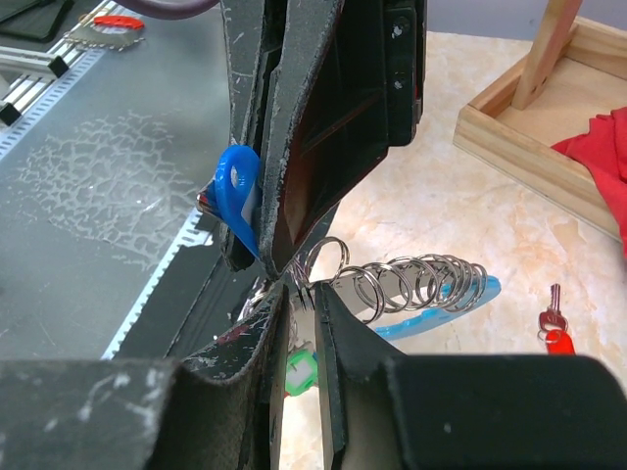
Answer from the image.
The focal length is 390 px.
Give me the depth of the spot at (572, 352). Answer in cm. Round it. Just the number.
34
Is the spot at (137, 104) further back in the scene than the spot at (409, 407)? Reply YES or NO.
YES
In this picture, how far from the camera is the spot at (74, 164) (cm)? Round it. Just the number.
53
Need depth of the spot at (92, 291) from the camera. Answer in cm. Round it. Just the number.
43
